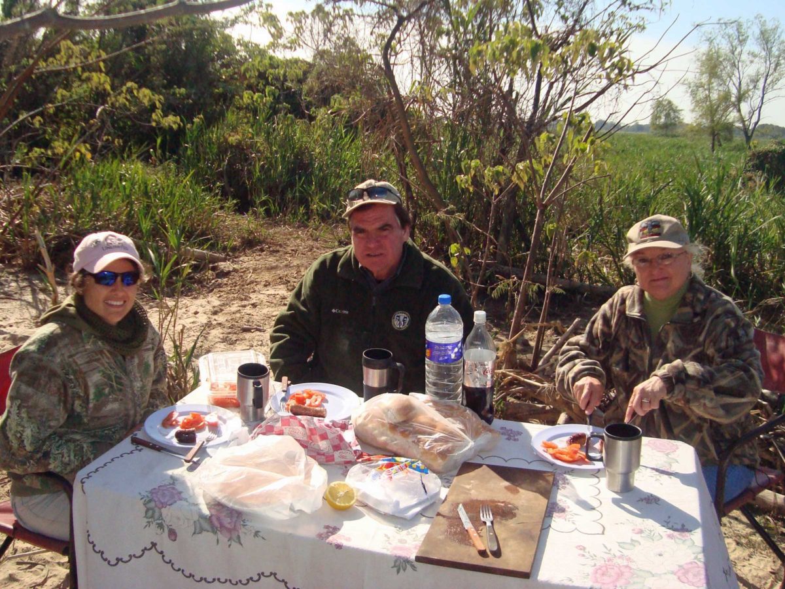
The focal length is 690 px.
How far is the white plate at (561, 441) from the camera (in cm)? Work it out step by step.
Edge pixels: (531, 444), (599, 444)
Physical size: about 21.6 cm
Size in the image = 599 - 531 = 68 px
Distance = focal length * physical size / size in the image = 690 * 21.6 / 68 = 219.2 cm
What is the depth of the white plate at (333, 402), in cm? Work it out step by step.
Edge pixels: (272, 395), (359, 406)
Physical size: about 30.9 cm
Size in the image = sqrt((359 - 272)^2 + (406 - 395)^2) = 88 px
Distance = focal length * physical size / size in the image = 690 * 30.9 / 88 = 242.3 cm
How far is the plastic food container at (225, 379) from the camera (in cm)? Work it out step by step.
Edge pixels: (198, 365), (265, 365)
Physical size: about 24.9 cm
Size in the image = 265 - 198 = 67 px
Distance = focal length * physical size / size in the image = 690 * 24.9 / 67 = 256.4 cm
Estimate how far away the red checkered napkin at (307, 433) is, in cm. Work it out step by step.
Edge pixels: (251, 433), (360, 447)
Physical size: about 32.4 cm
Size in the image = sqrt((360 - 251)^2 + (447 - 433)^2) = 110 px
Distance = focal length * physical size / size in the image = 690 * 32.4 / 110 = 203.2 cm
